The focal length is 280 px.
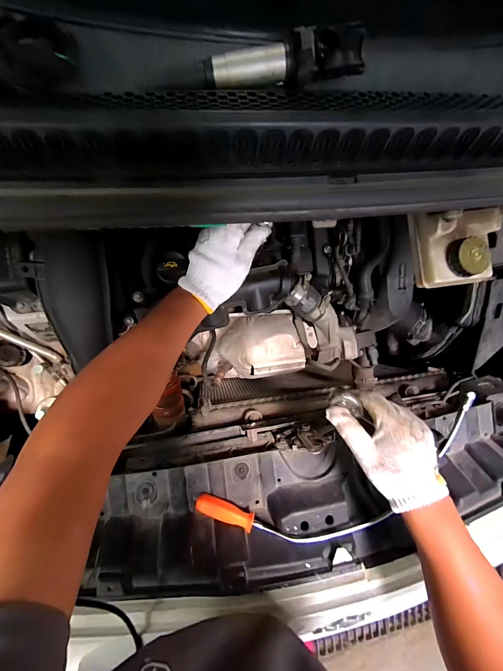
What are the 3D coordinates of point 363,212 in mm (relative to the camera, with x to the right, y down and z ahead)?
(111, -122, 278)

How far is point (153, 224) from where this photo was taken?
0.270m

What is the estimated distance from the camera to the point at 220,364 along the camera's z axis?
561mm

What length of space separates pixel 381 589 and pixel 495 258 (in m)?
0.571

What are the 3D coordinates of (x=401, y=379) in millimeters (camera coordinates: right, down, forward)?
(339, 100, 637)

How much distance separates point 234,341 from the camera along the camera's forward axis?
524mm

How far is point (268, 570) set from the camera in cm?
39.2

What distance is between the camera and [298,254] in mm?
479

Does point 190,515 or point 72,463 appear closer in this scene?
point 72,463

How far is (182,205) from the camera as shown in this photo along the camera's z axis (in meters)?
0.255

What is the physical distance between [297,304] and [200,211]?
0.268 meters

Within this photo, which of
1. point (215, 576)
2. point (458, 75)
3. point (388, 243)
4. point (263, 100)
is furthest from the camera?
point (388, 243)

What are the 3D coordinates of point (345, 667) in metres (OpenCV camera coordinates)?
(0.474, 1.672, 1.417)

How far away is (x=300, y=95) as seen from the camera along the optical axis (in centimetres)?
24.8

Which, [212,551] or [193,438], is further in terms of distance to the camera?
[193,438]

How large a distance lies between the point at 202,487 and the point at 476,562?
0.349 m

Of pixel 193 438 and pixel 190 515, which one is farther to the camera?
pixel 193 438

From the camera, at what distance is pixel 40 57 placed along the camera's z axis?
21.1cm

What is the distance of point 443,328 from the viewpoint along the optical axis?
60.9cm

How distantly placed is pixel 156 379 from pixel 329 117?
1.001ft

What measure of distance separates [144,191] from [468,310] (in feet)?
2.070

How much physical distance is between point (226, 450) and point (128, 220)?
15.12 inches

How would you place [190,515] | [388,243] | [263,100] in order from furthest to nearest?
[388,243], [190,515], [263,100]
